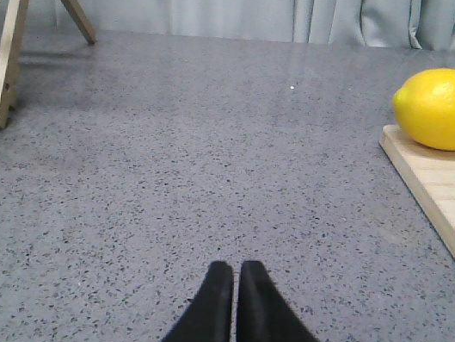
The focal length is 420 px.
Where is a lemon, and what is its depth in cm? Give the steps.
Pixel: (447, 109)
Opposite edges: (448, 68), (448, 150)
Span in pixels = 150 − 68 = 82 px
Physical span ≈ 6.4 cm
Distance from the camera = focal length × physical span / span in pixels = 420 × 6.4 / 82 = 32.8 cm
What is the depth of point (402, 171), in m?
0.352
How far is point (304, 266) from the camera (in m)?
0.263
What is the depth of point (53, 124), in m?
0.407
